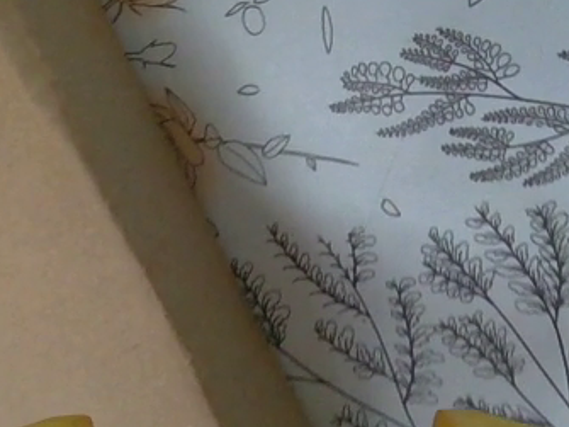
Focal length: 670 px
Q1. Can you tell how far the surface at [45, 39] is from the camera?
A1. 0.10 meters

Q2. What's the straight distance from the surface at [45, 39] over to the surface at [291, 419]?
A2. 0.08 meters

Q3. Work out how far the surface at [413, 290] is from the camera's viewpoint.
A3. 0.13 meters

